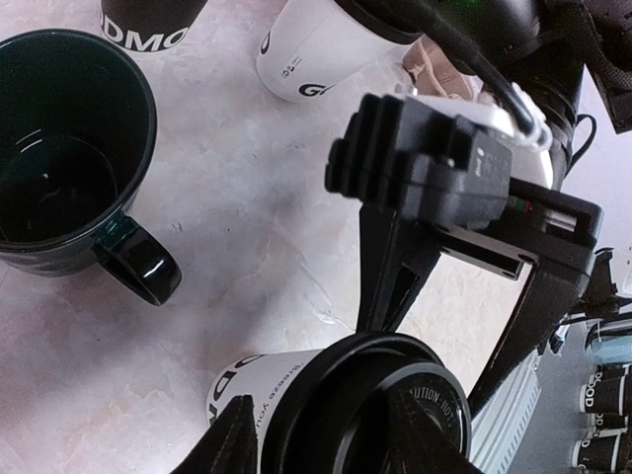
The horizontal offset in the image from the tool tip to the lidded cup at pixel 346,415 is 0.3 inches right.
By my estimate, the lidded cup at pixel 346,415 is 3.4 inches from the camera.
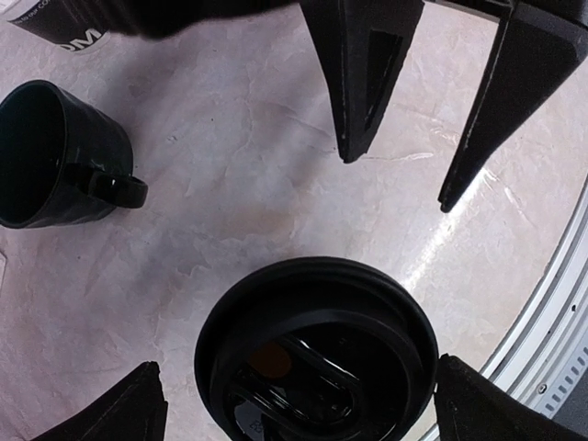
The horizontal offset in the image from the tool tip to the lid at pixel 317,354 is 0.2 inches right.
By my estimate, the lid at pixel 317,354 is 3.7 inches from the camera.
